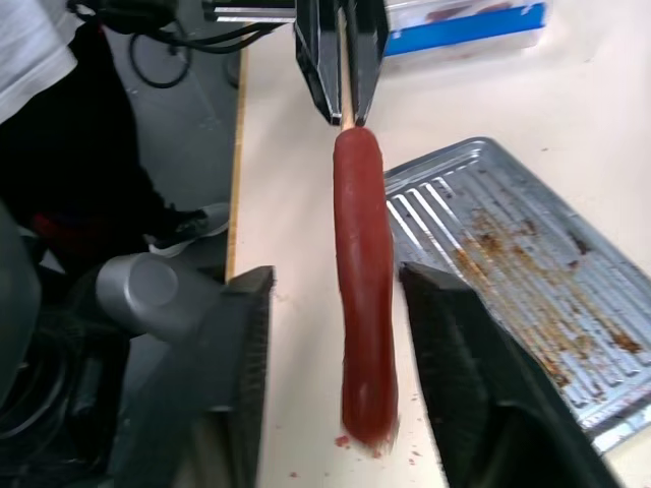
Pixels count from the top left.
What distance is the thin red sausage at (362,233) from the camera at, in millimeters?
105 mm

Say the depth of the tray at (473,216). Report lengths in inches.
12.0 in

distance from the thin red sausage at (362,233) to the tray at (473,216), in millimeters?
226 mm

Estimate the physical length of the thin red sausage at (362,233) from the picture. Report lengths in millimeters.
89 mm

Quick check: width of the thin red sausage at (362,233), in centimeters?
1.3 cm

